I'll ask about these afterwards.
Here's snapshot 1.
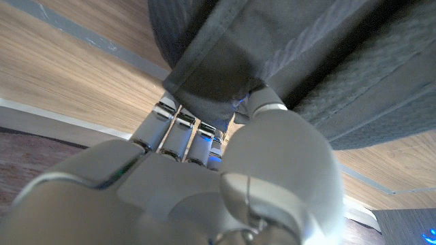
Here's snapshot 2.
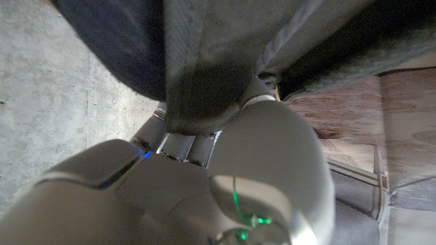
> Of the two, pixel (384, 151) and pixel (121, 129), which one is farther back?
Pixel (121, 129)
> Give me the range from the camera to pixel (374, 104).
Roughly 31 cm
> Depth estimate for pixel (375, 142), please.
Roughly 30 cm
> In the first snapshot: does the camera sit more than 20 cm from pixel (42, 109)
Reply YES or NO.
YES
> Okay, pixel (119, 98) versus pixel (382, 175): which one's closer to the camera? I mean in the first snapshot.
Pixel (119, 98)
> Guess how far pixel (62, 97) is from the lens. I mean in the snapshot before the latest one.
Roughly 25 cm
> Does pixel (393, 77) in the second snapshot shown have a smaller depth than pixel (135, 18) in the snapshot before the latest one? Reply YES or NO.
NO
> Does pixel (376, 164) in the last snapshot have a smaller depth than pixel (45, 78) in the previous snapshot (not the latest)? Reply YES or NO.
NO
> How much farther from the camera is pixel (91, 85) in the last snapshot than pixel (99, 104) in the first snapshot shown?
8 cm
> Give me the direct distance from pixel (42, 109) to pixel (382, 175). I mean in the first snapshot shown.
Roughly 71 cm
